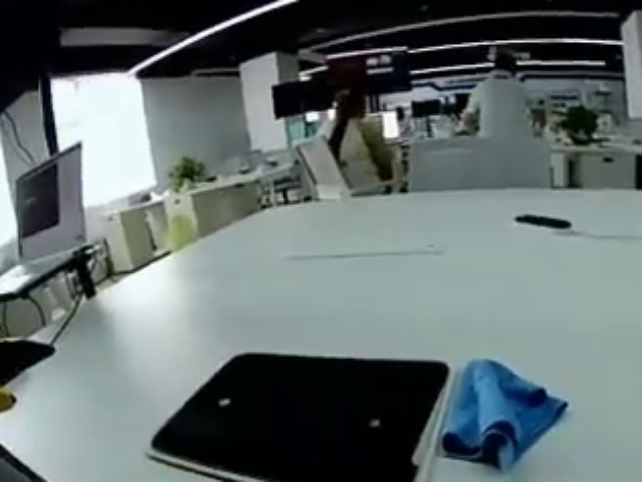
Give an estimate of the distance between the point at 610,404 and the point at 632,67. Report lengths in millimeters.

Somewhere around 6581 millimeters.

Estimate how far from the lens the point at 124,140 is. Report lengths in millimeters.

About 5417 millimeters.

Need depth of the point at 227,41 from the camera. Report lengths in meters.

Somewhere near 5.911 meters.

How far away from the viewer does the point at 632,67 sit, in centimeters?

Its depth is about 459.6 centimeters.

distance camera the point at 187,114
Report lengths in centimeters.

Approximately 631.4 centimeters.

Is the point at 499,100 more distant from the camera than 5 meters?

no

